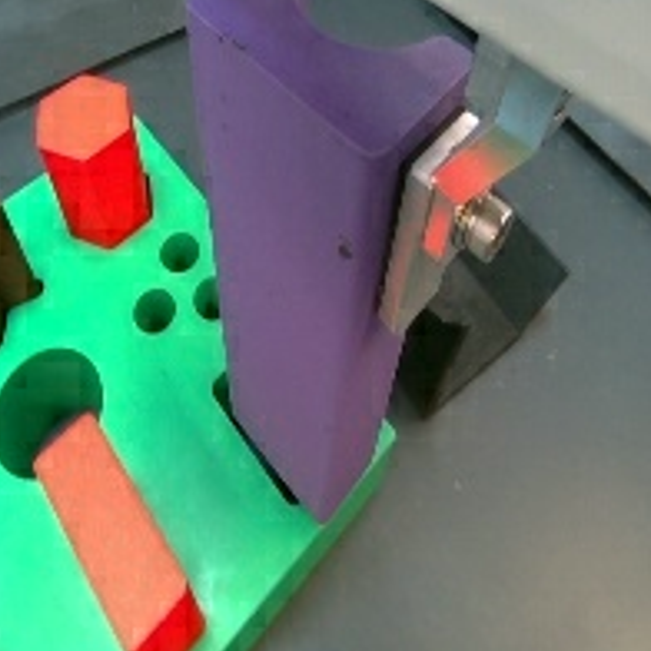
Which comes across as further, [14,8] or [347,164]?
[14,8]

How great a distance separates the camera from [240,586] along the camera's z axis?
0.703 feet

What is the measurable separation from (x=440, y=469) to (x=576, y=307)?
0.13m

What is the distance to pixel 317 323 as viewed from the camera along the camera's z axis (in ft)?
0.47

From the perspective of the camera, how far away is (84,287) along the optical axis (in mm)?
269

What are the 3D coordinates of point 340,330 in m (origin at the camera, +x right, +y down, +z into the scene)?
(0.004, 0.001, 0.138)

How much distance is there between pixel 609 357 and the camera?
13.35 inches

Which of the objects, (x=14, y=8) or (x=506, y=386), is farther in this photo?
(x=14, y=8)

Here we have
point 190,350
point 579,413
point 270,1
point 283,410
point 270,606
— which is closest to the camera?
point 270,1

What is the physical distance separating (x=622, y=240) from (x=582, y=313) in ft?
0.21

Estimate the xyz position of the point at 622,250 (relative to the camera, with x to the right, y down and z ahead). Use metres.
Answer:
(0.207, -0.039, 0.378)

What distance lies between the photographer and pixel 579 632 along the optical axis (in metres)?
0.27

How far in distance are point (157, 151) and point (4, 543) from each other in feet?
0.61

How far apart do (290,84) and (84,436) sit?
0.13m

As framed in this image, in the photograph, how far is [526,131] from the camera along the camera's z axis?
9.6 cm

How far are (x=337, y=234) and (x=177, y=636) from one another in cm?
12.8

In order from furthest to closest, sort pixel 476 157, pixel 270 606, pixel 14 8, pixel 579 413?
pixel 14 8, pixel 579 413, pixel 270 606, pixel 476 157

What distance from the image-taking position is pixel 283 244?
0.14 meters

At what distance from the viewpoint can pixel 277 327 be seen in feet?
0.53

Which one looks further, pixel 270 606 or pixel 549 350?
pixel 549 350

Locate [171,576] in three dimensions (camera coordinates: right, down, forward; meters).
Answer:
(-0.050, 0.061, 0.166)

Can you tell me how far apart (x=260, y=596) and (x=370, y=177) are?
15.6 centimetres

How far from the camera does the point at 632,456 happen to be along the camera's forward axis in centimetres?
31.1
